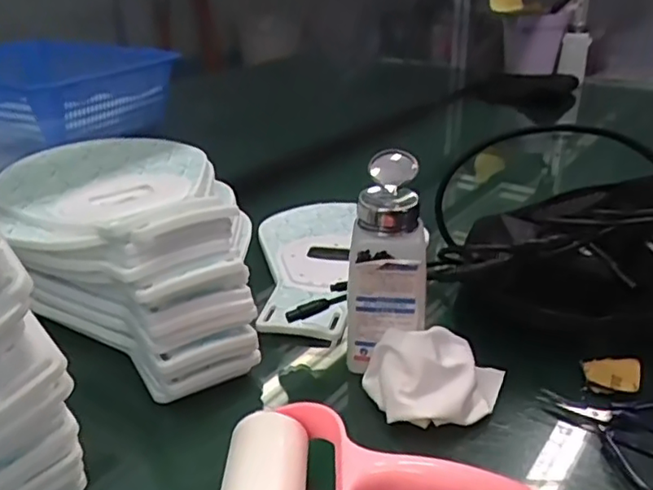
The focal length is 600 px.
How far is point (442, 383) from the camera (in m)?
0.37
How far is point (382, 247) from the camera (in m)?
0.39
